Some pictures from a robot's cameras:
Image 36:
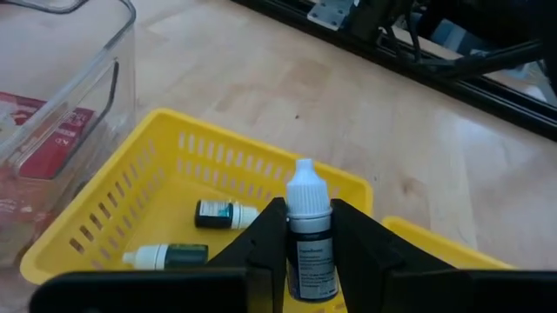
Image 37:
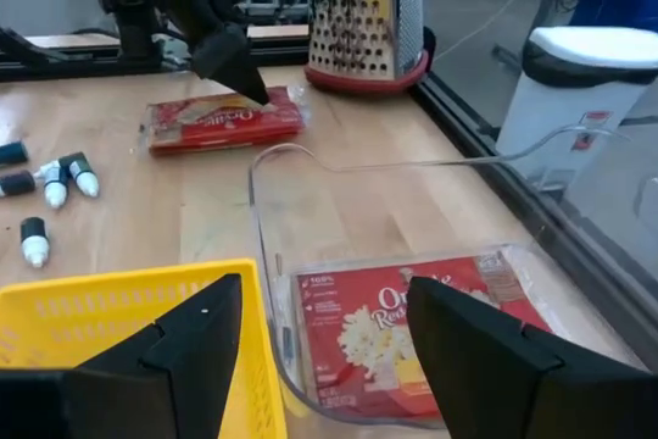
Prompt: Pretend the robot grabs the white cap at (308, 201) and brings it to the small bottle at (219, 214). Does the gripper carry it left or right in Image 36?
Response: Left

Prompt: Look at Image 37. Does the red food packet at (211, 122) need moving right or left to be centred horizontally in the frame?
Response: Right

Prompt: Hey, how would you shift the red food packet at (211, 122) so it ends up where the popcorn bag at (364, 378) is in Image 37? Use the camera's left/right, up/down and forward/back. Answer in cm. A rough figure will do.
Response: Right by 12 cm, down by 19 cm and back by 19 cm

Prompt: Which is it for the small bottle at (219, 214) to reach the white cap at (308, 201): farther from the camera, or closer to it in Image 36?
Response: Closer

